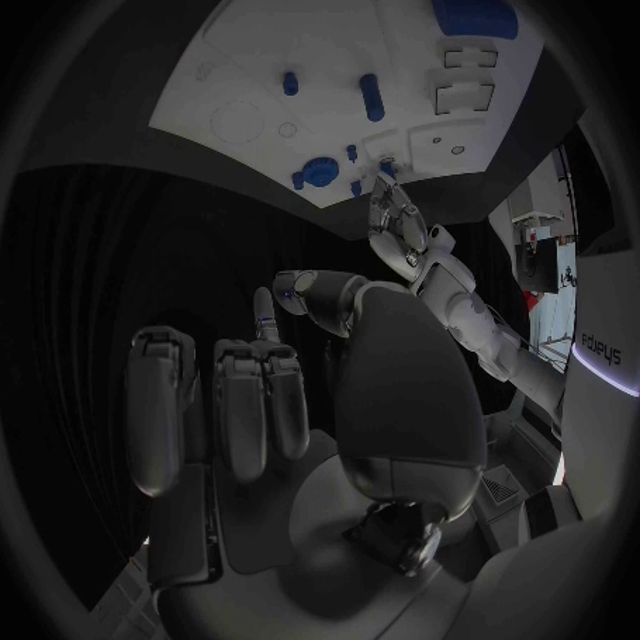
**Question:** Could you work out the distance between the surface at (262, 192) and the surface at (341, 189)?
**Answer:** roughly 162 millimetres

**Question:** Could you work out the distance between the surface at (204, 169) and the surface at (166, 158)?
**Answer:** roughly 61 millimetres

**Question:** Could you work out the distance between the surface at (182, 156) and the surface at (256, 176)?
**Answer:** roughly 126 millimetres

**Question:** Work out whether the surface at (204, 169) or the surface at (166, 158) is the more distant one.
**Answer:** the surface at (204, 169)

